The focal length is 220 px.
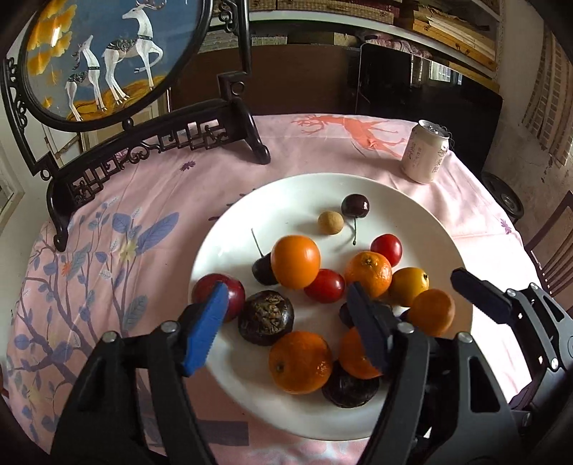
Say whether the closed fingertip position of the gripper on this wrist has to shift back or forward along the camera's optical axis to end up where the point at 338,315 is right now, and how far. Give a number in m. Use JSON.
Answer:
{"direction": "forward", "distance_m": 0.042}

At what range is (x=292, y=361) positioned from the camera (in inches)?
4.46

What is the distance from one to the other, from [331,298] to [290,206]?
0.112 m

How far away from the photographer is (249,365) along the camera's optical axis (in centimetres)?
14.0

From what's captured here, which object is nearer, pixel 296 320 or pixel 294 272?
pixel 294 272

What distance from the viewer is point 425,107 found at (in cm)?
155.9

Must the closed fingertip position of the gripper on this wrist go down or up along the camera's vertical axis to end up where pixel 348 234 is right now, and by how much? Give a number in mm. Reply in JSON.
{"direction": "up", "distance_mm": 27}

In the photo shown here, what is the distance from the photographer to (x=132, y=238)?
8.68 inches

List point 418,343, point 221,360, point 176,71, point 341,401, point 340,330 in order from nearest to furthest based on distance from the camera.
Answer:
point 418,343
point 341,401
point 221,360
point 340,330
point 176,71

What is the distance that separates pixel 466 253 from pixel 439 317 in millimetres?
159

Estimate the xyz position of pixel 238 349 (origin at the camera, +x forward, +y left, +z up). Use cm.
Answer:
(14.7, 3.7, -9.4)

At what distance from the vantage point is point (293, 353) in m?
0.116

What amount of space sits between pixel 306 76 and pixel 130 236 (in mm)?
929

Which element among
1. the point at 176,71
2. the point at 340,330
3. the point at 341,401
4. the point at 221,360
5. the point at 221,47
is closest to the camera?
the point at 341,401

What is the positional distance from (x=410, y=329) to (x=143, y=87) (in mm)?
372

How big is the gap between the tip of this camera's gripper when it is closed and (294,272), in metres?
0.018

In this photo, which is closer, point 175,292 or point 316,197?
point 175,292

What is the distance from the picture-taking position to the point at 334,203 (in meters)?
0.245

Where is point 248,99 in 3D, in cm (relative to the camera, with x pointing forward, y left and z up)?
(87.3, 17.6, 58.0)

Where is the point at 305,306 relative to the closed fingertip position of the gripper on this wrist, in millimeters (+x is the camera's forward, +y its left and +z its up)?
(48, -16, -33)

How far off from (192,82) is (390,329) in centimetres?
111.2

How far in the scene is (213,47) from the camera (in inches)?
27.98

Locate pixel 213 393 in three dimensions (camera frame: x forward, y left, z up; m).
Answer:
(0.130, 0.058, -0.132)

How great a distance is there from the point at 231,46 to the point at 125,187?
0.866 meters

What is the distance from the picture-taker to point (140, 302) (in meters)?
0.173

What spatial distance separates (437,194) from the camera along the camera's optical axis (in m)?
0.283

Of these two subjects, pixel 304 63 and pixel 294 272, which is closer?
pixel 294 272
